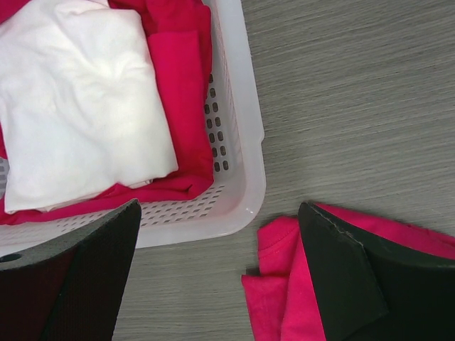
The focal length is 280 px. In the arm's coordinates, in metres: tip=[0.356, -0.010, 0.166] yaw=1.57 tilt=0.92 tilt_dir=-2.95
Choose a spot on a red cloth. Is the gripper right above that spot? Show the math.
Red cloth: at (175, 24)
Spot straight below the gripper: (238, 199)
Offset right in the picture ≈ -0.068 m
Offset up in the picture ≈ 0.157 m
Picture right, in the arm's axes = (cos(yaw), sin(yaw)) = (cos(1.57), sin(1.57)) = (0.001, 1.000)
Picture up, in the arm's axes = (-sin(yaw), cos(yaw)) = (-1.000, 0.001)
Move = offset right × picture right + offset up × picture up = -0.068 × (0.001, 1.000) + 0.157 × (-1.000, 0.001) = (-0.157, -0.068) m
New position = tip + move = (0.356, -0.010) + (-0.157, -0.068) = (0.199, -0.078) m
Length of the move = √((-0.157)² + (-0.068)²) = 0.171 m
Lined up (within 0.02 m)? 0.171 ≥ 0.02, so no
